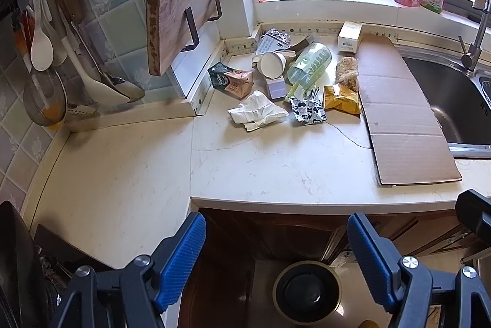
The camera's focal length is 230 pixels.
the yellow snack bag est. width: 69 millimeters
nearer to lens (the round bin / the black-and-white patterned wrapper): the black-and-white patterned wrapper
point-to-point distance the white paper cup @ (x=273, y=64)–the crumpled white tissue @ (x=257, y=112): 113 millimeters
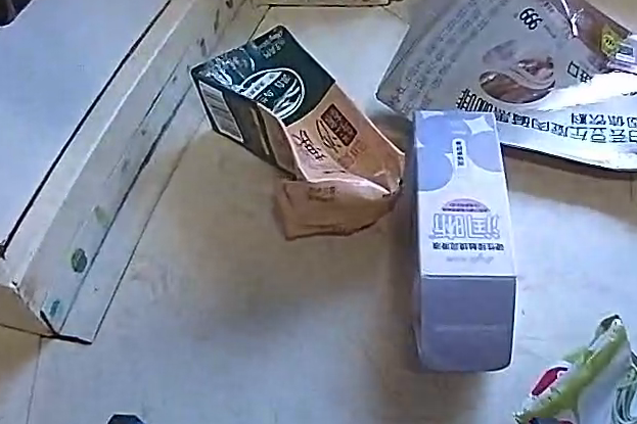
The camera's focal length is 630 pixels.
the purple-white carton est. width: 37 millimeters
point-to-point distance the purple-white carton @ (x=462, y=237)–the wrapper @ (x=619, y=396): 86 millimeters
